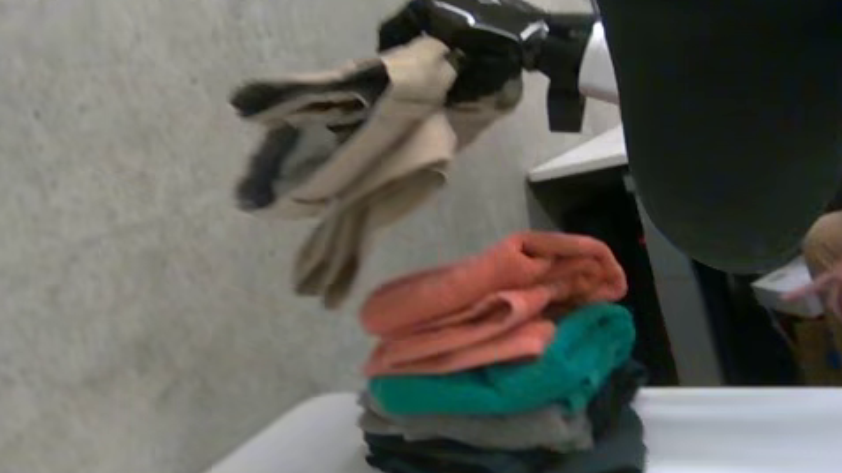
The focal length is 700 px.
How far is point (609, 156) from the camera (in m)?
1.68
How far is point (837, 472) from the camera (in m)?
0.50
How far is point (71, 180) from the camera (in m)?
0.75
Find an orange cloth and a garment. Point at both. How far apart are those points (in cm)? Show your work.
Orange cloth: pixel (468, 315), depth ≈ 58.9 cm
Garment: pixel (593, 341), depth ≈ 58.2 cm
Gap in the image plane ≈ 10.7 cm
Depth gap = 58.9 - 58.2 = 0.7 cm
Distance = √(gap in the image plane² + depth gap²) = √(10.7² + 0.7²) = 10.7 cm
